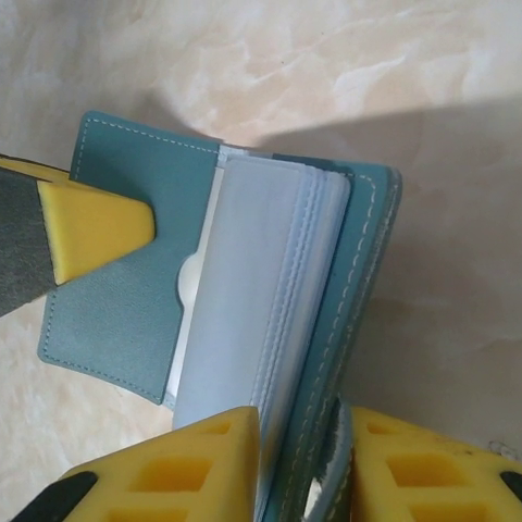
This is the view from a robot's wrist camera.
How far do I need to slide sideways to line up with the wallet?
1.7 cm to the left
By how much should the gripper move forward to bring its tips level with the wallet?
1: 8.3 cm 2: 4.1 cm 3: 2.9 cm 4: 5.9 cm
3
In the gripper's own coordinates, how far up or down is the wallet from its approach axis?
1.2 cm up
